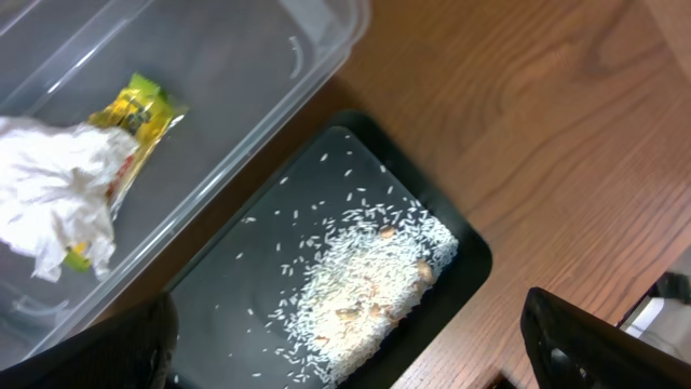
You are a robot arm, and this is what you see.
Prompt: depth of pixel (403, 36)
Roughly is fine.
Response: Approx. 0.29 m

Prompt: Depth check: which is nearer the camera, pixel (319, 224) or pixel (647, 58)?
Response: Pixel (319, 224)

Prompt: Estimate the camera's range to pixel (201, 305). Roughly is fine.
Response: Approx. 0.28 m

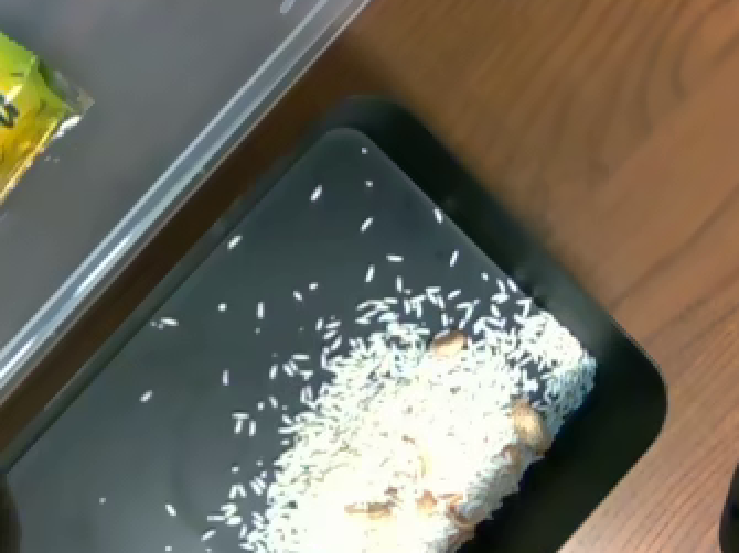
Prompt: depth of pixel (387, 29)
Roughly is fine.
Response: Approx. 0.29 m

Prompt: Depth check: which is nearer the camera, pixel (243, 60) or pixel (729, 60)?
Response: Pixel (243, 60)

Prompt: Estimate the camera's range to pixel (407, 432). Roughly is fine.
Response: Approx. 0.31 m

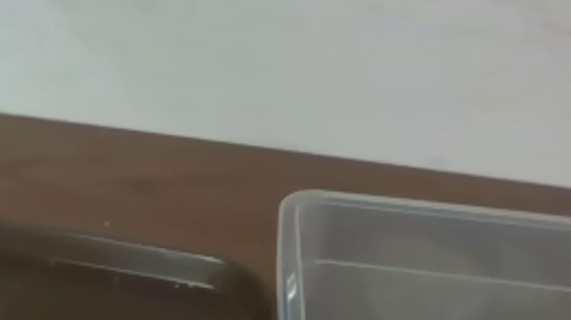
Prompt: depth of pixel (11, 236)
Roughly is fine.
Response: Approx. 0.42 m

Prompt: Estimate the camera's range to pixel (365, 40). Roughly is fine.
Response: Approx. 0.59 m

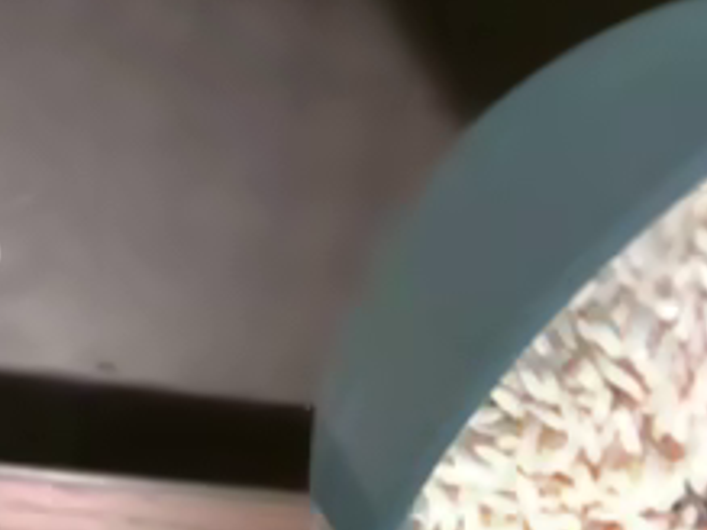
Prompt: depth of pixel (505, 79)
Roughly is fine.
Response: Approx. 0.19 m

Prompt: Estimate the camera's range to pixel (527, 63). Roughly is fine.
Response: Approx. 0.19 m

